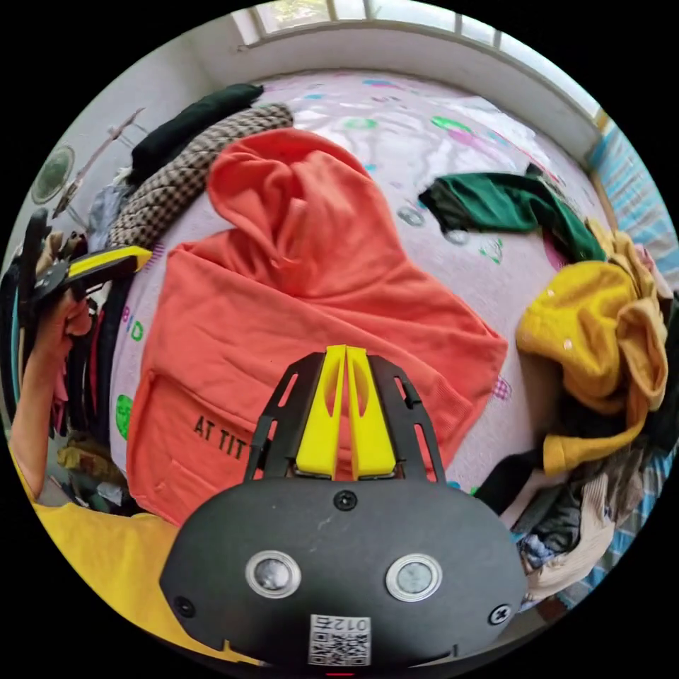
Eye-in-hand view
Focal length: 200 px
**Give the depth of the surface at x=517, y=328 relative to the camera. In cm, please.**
around 21.6 centimeters

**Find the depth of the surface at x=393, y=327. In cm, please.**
around 22.0 centimeters

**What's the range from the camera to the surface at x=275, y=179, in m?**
around 0.201 meters

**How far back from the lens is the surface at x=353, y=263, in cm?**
around 22.8 centimeters

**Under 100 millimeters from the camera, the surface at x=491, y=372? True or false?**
false

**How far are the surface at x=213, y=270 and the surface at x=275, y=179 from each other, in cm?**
around 15.1 centimeters

